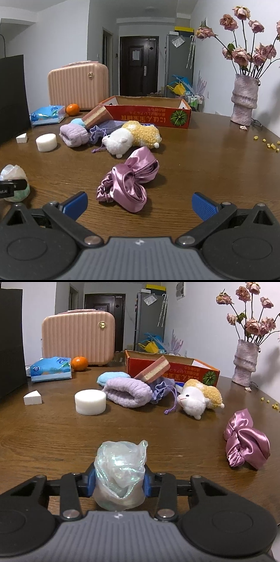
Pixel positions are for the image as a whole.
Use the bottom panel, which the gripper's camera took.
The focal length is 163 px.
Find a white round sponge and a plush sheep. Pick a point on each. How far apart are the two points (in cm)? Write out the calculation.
White round sponge: pixel (90, 402), depth ≈ 28.4 cm
Plush sheep: pixel (198, 399), depth ≈ 29.0 cm
Difference across the image ≈ 20.7 cm
Depth difference = 29.0 − 28.4 = 0.6 cm
Total distance = √(difference across the image² + depth difference²) = √(20.7² + 0.6²) = 20.7 cm
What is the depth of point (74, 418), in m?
0.288
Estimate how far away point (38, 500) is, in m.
0.067
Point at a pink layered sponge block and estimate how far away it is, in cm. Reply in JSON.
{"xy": [153, 369], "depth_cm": 32.8}
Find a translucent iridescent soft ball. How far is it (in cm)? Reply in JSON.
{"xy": [120, 476], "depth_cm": 11.7}
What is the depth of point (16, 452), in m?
0.202
